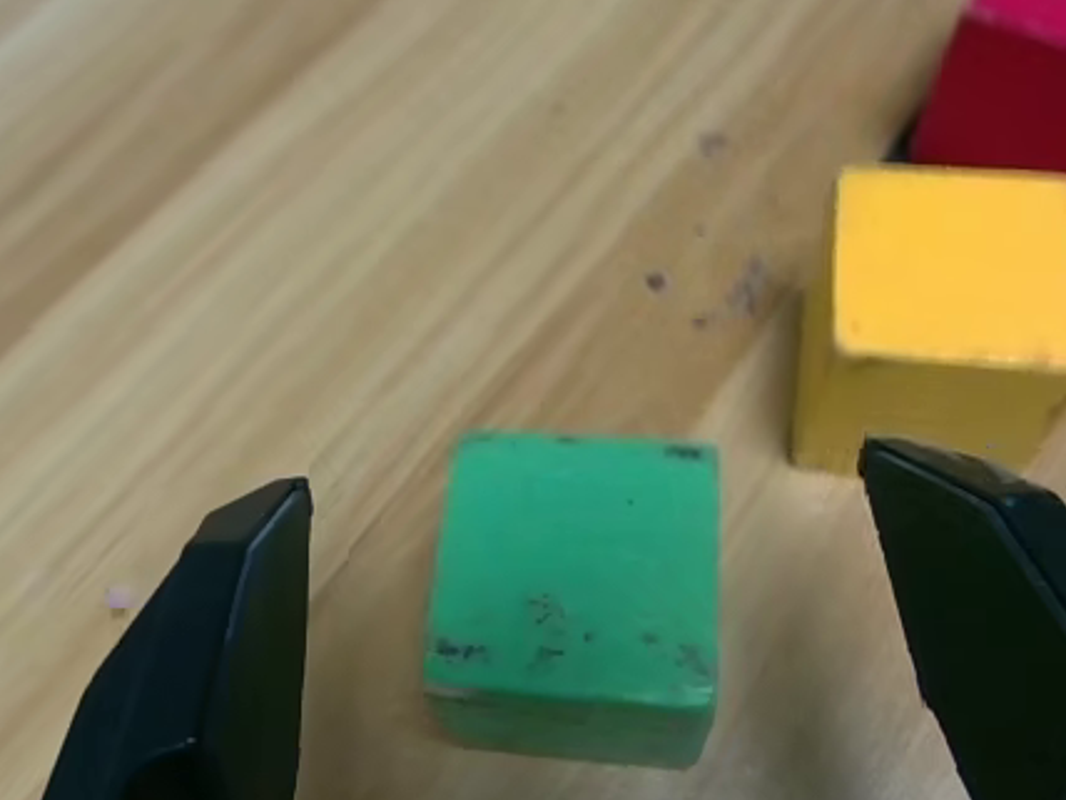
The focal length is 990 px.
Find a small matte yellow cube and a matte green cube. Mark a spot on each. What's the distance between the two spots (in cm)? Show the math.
Small matte yellow cube: pixel (947, 325), depth ≈ 14.0 cm
Matte green cube: pixel (571, 646), depth ≈ 12.2 cm
Difference in the image plane ≈ 7.0 cm
Depth difference = 14.0 − 12.2 = 1.8 cm
Distance = √(difference in the image plane² + depth difference²) = √(7.0² + 1.8²) = 7.2 cm
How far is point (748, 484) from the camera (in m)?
0.174
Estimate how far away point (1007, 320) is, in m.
0.139
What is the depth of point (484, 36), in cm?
23.8
